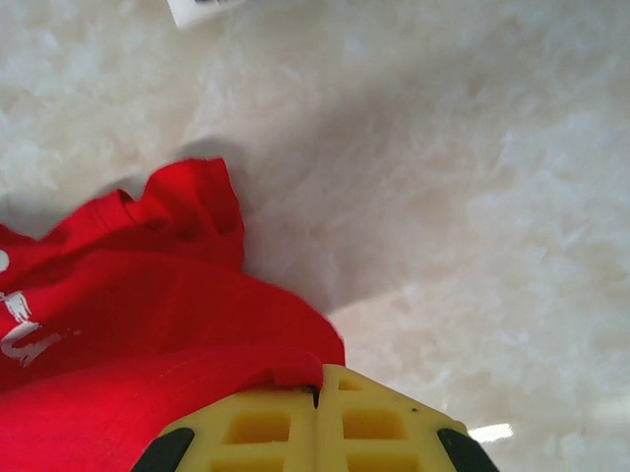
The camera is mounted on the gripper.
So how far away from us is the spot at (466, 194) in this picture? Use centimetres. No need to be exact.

Estimated at 26 centimetres.

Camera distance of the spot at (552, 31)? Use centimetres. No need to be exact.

The depth is 26 centimetres.

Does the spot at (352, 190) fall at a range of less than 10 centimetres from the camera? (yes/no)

No.

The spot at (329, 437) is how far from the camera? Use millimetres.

Maybe 61 millimetres.

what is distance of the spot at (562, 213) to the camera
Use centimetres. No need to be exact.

25 centimetres from the camera.

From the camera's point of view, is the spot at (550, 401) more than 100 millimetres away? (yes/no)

Yes.

